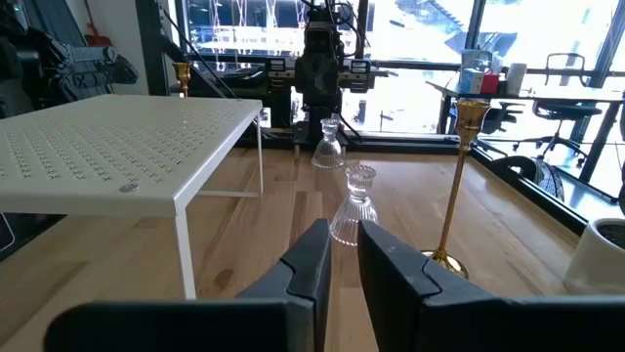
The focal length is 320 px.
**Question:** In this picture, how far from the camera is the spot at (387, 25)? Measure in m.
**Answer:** 3.057 metres.

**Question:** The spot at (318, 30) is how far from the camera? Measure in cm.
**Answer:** 53.6 centimetres.

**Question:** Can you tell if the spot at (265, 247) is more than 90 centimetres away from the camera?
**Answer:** Nope.

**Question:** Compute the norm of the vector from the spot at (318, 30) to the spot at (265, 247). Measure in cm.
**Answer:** 37.1 centimetres.

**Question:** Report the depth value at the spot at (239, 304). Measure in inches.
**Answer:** 1.3 inches.

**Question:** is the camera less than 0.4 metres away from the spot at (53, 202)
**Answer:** Yep.

